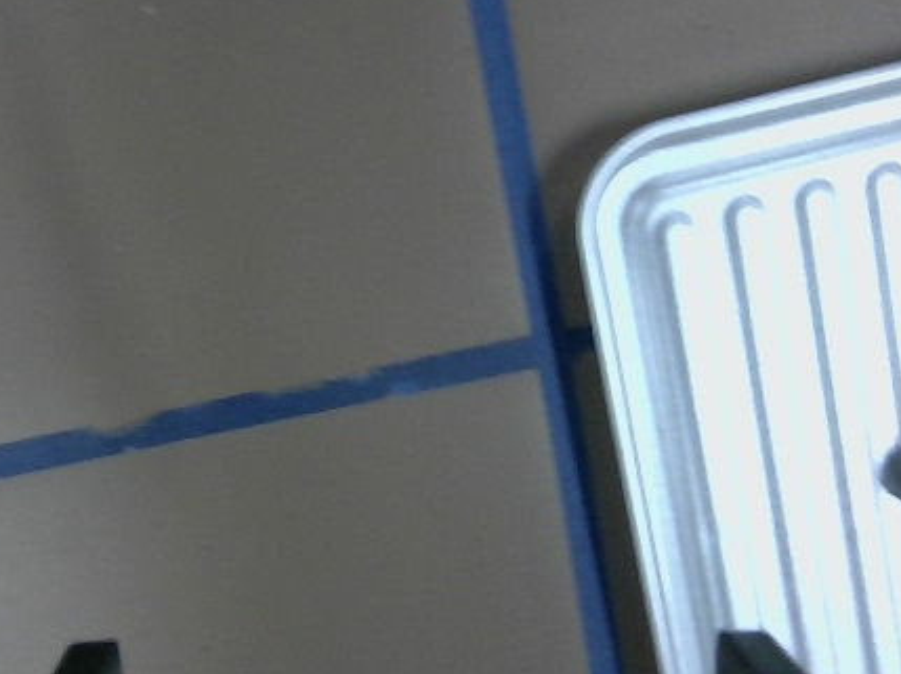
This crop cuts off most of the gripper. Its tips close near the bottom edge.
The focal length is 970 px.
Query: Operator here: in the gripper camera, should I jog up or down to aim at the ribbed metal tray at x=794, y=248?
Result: Up
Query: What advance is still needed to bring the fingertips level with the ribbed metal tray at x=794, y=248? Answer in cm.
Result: About 12.0 centimetres
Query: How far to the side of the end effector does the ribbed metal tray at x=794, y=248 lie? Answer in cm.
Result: Right: 11.6 centimetres
